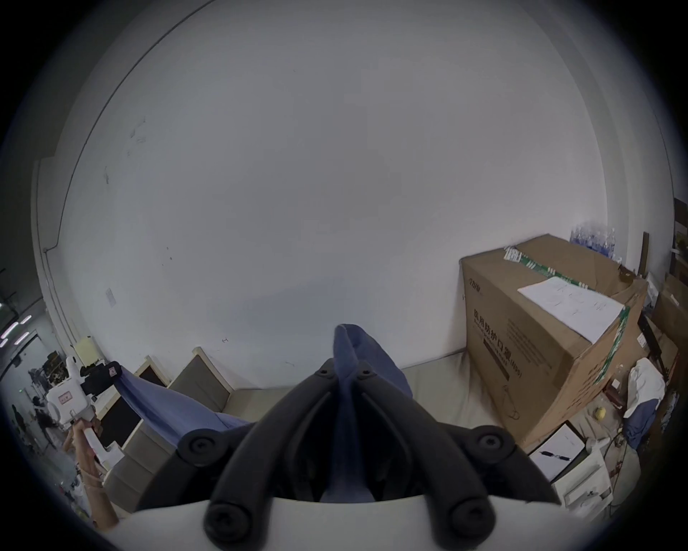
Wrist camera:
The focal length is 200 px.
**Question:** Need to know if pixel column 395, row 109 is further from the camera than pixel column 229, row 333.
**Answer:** no

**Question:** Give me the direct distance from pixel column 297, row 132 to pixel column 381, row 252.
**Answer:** ~57.0 centimetres

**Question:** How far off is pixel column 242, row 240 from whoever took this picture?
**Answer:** ~79.0 centimetres

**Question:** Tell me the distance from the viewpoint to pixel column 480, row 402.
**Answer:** ~59.0 centimetres

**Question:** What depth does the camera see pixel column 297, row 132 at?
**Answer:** ~63.5 centimetres

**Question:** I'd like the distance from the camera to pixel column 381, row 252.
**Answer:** ~77.9 centimetres

